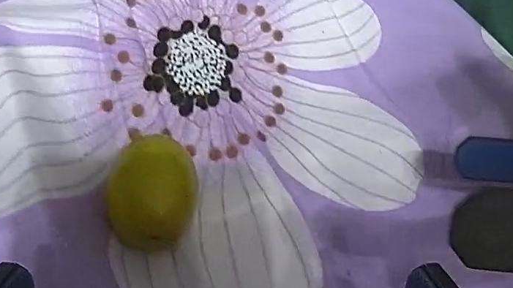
Q1. Is the yellow-green lemon-like fruit at column 152, row 191 narrow enough for gripper fingers that max out at 16 millimeters? Return a boolean.
A1. false

Q2. Which horizontal direction must the yellow-green lemon-like fruit at column 152, row 191 itself travel to be centred in the picture?
A2. right

